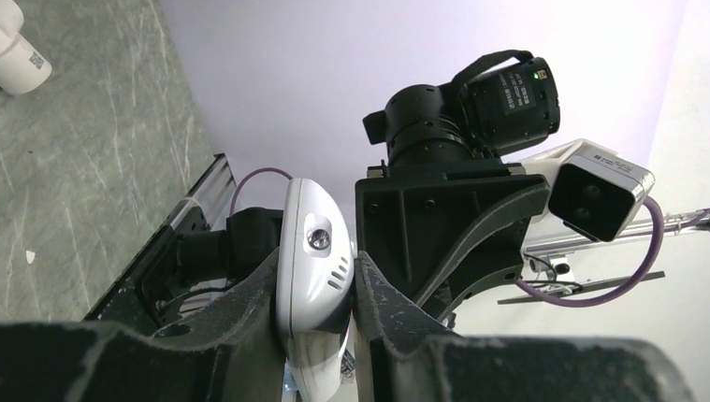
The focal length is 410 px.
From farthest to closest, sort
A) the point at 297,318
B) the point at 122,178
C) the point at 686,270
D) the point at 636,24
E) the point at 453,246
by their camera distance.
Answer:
the point at 686,270, the point at 636,24, the point at 122,178, the point at 453,246, the point at 297,318

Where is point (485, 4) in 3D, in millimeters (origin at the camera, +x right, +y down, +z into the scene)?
(206, -310, 647)

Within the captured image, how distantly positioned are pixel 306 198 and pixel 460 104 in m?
0.224

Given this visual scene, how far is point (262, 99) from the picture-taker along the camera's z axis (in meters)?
0.696

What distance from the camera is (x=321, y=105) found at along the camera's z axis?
27.65 inches

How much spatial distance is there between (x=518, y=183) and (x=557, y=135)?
2.195ft

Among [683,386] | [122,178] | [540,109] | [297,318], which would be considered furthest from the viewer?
[122,178]

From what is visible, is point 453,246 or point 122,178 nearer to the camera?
point 453,246

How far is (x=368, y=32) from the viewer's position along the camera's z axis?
65.4cm

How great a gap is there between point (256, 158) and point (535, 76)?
55.6 centimetres

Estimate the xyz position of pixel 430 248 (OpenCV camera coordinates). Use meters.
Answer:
(0.038, 0.024, 0.207)

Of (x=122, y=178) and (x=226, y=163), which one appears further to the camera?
(x=226, y=163)

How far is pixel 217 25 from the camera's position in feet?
2.109

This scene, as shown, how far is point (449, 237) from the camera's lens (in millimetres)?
211

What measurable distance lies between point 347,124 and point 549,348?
701mm

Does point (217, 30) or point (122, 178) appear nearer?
point (122, 178)

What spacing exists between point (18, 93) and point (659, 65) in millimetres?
931

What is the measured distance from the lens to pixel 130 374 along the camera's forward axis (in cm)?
3.7

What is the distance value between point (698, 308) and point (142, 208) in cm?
131.0

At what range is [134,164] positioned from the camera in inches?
18.06

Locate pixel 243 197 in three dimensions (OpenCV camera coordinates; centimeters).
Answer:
(-21.9, -0.6, 78.8)

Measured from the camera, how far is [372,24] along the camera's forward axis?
0.650 m

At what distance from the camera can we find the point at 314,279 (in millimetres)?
98
